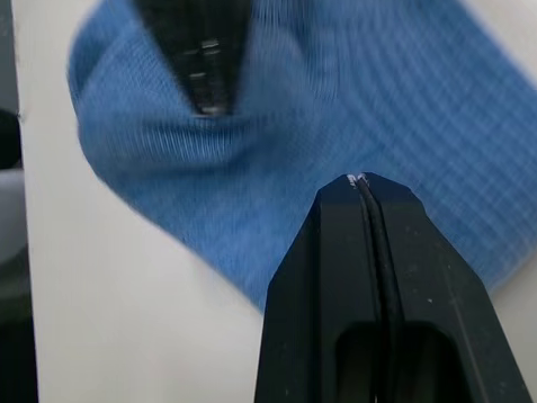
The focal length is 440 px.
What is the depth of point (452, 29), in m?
0.127
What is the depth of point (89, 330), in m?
0.114
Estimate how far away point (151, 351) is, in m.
0.110
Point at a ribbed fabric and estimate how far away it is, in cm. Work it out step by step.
Pixel: (391, 144)
Opposite edges: (183, 242), (462, 2)
Size in the image = sqrt((462 - 183)^2 + (242 - 2)^2) = 368 px
True size: about 10.3 cm
Depth = focal length * true size / size in the image = 440 * 10.3 / 368 = 12.3 cm
